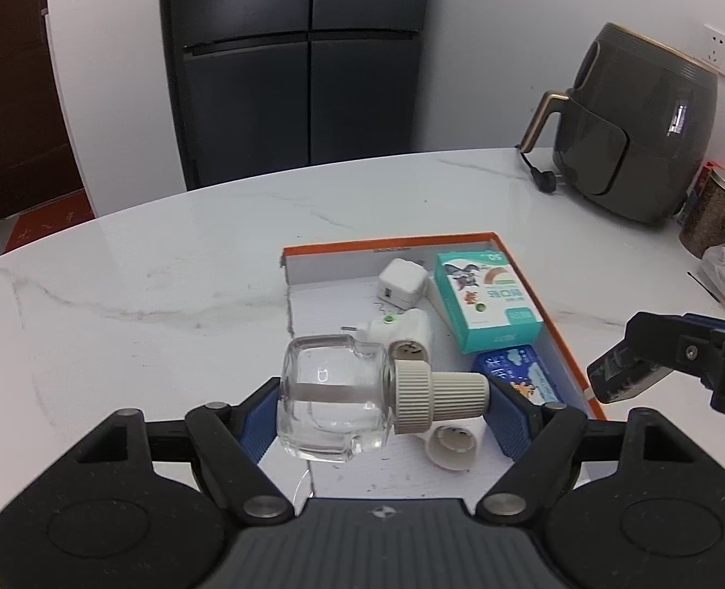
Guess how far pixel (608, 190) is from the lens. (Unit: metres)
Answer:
about 0.524 m
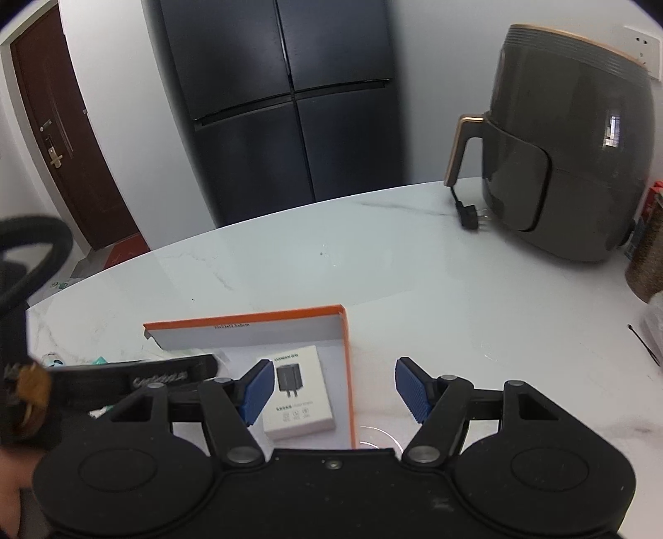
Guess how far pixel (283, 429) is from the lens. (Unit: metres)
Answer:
about 0.228 m
